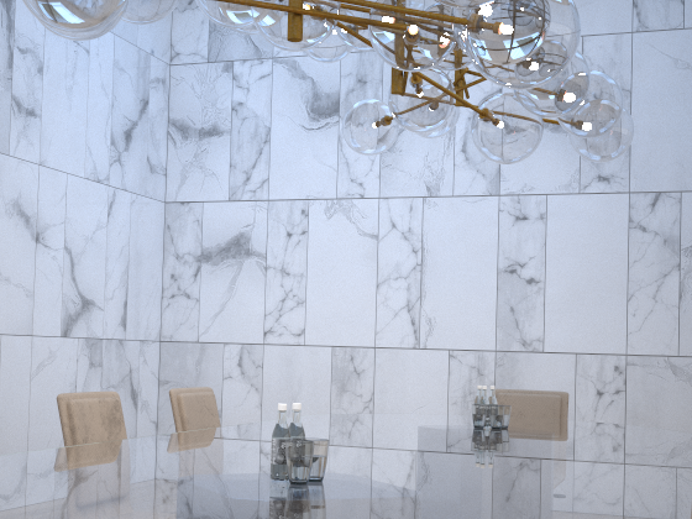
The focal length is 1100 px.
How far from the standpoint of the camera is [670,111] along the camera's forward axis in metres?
8.56

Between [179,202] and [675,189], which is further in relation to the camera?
[179,202]

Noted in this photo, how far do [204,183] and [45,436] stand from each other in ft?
9.26

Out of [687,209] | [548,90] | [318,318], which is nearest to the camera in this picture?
[548,90]

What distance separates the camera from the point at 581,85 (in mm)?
4105

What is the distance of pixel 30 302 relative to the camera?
7801mm

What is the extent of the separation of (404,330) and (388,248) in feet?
2.27

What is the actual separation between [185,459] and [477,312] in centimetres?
559

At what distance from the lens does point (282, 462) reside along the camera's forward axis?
9.85ft

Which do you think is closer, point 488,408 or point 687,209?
point 488,408

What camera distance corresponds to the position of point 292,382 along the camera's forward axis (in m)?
9.30

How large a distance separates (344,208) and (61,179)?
2405mm

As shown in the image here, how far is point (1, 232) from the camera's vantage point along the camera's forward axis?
24.6ft

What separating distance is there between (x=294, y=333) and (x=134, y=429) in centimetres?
161

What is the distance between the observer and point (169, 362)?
9.67 metres

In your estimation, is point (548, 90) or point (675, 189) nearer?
point (548, 90)

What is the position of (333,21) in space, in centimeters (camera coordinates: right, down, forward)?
(-4, -75, 349)

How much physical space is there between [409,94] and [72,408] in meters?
1.88

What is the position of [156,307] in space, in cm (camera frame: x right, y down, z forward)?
(-169, 42, 965)

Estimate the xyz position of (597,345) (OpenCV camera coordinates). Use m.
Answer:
(1.94, 0.67, 8.57)

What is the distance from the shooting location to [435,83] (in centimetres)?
421

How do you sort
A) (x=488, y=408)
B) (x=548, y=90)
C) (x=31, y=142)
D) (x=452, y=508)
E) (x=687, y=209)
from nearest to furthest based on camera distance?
(x=452, y=508) < (x=548, y=90) < (x=488, y=408) < (x=31, y=142) < (x=687, y=209)

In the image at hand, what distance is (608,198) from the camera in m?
8.64
